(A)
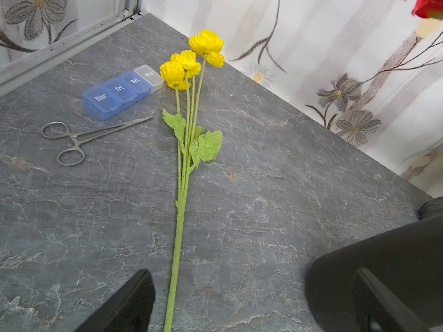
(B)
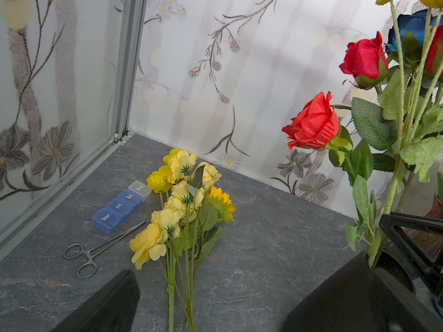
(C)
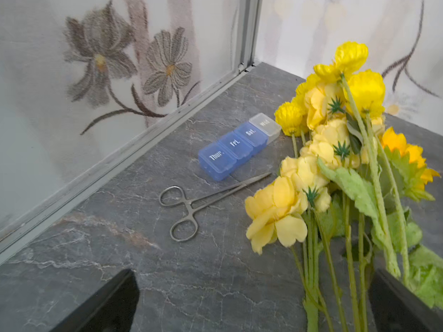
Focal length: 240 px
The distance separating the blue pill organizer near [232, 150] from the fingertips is 187 mm.
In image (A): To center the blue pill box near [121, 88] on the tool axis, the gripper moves 175 mm left and 6 mm up.
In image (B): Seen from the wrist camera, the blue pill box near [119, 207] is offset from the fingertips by 235 mm left.
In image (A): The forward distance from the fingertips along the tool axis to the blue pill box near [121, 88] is 262 mm.
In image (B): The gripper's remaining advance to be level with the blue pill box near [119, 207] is 278 mm.
